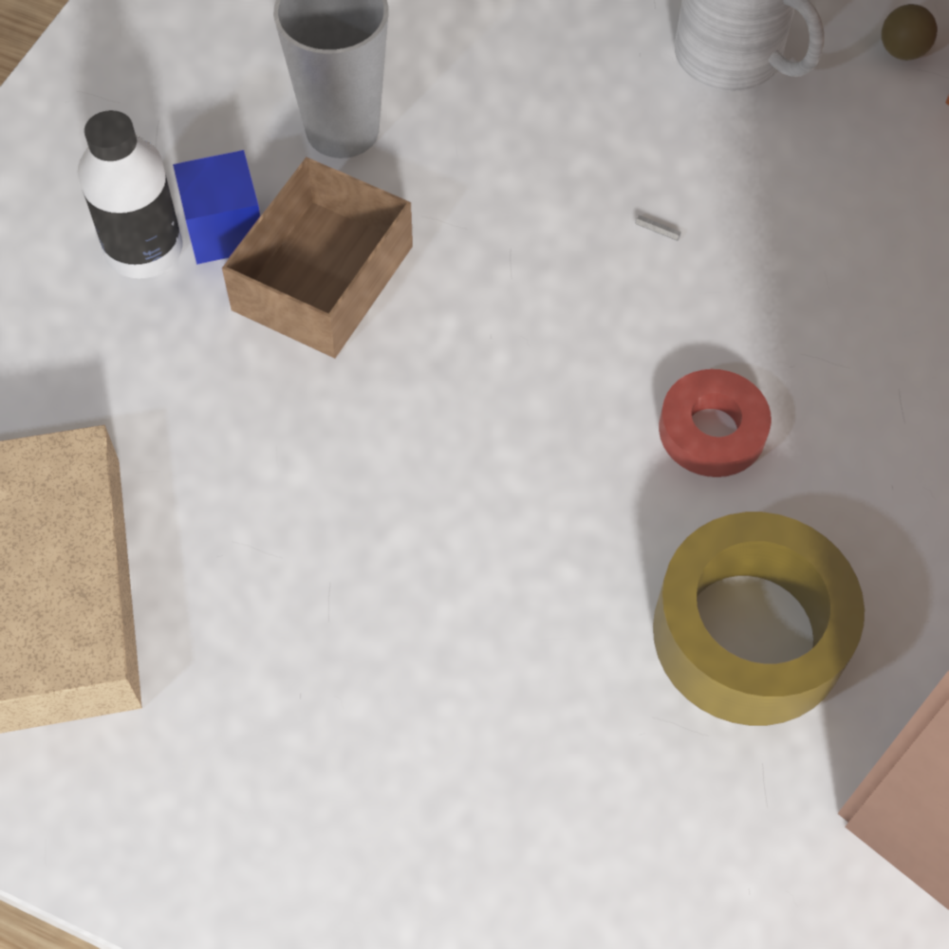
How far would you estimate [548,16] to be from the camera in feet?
3.746

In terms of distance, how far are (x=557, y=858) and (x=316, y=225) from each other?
18.13 inches

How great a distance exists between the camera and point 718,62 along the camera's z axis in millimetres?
1086

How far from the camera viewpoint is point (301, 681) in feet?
2.903

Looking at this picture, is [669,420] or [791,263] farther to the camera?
[791,263]

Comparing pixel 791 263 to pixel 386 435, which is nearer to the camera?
pixel 386 435

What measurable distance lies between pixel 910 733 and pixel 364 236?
1.673 feet

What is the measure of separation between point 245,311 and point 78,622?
0.828 ft

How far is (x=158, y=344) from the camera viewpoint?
3.270 feet

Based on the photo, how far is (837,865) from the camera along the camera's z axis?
0.836m

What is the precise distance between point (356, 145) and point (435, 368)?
0.187 metres

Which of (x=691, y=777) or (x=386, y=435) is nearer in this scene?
(x=691, y=777)

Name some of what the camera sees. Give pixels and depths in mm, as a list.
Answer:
- tray [319,256]: 1028 mm

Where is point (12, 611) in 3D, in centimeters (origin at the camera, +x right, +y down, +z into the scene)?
(-26.0, 7.7, 85.4)

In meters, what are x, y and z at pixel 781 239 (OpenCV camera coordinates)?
(0.211, -0.162, 1.043)

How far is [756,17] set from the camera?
1046mm

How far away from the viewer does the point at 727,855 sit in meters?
0.839

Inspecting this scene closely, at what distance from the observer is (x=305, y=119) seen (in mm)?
1050
